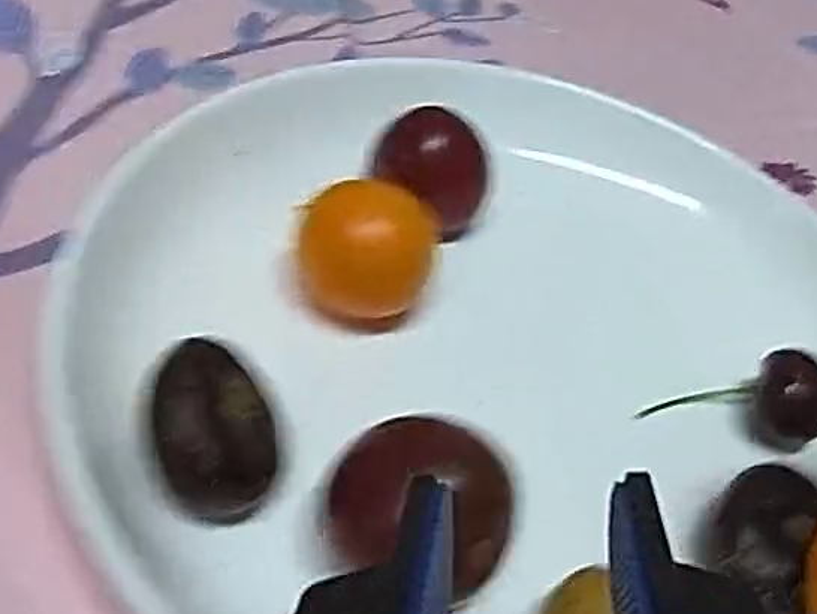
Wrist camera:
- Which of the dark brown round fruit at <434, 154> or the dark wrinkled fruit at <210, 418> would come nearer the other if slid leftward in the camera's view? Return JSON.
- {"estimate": "the dark brown round fruit"}
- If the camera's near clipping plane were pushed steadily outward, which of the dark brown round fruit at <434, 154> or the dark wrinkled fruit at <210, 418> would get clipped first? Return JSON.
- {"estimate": "the dark wrinkled fruit"}
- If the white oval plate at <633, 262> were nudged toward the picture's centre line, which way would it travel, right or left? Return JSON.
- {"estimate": "left"}
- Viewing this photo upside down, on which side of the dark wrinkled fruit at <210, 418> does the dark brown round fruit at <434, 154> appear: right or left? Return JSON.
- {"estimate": "left"}
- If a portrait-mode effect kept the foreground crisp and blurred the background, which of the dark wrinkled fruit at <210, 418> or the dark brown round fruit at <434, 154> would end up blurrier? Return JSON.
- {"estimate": "the dark brown round fruit"}
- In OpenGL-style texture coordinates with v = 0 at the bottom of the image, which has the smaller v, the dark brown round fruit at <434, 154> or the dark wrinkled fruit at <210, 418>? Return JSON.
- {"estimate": "the dark wrinkled fruit"}
